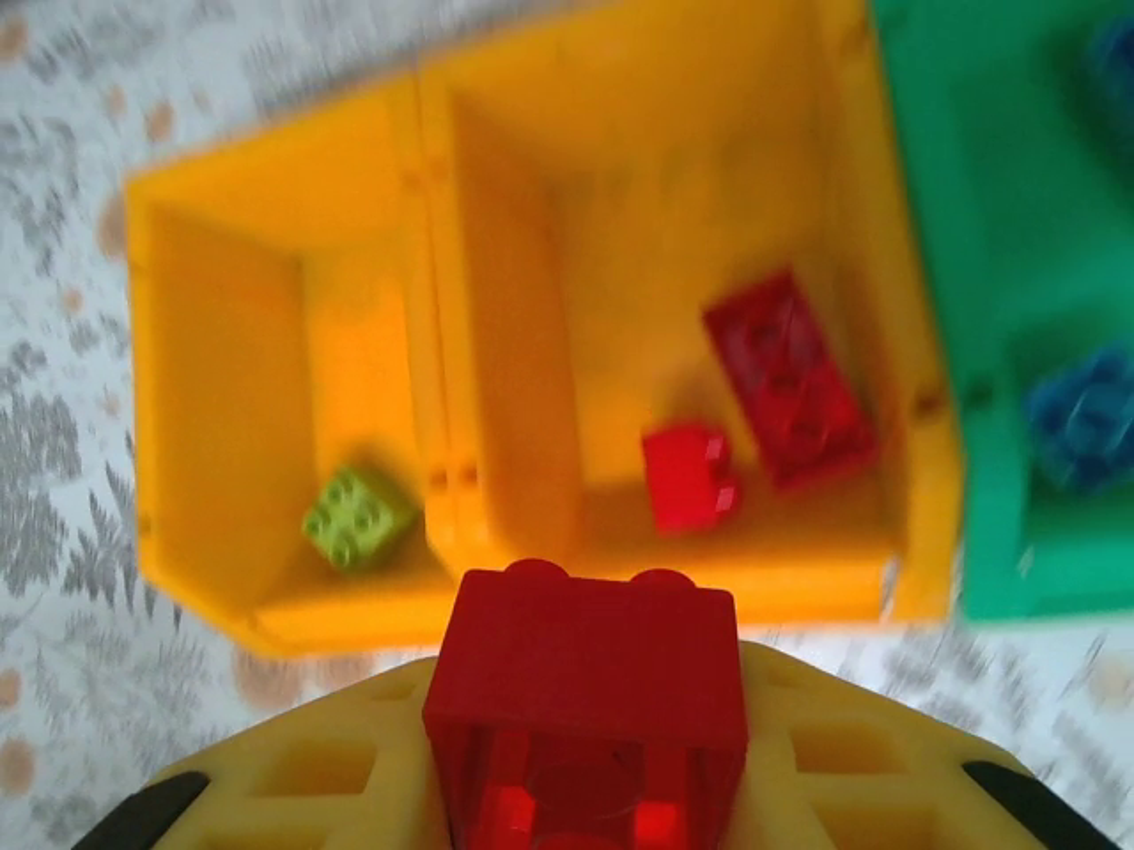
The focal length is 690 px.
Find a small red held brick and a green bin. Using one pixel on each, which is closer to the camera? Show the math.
Small red held brick: at (582, 684), depth: about 7.0 cm
Green bin: at (993, 213), depth: about 21.3 cm
Depths: 7.0 < 21.3
Answer: small red held brick
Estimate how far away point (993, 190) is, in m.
0.213
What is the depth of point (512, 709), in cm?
6.7
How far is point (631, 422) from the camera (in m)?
0.249
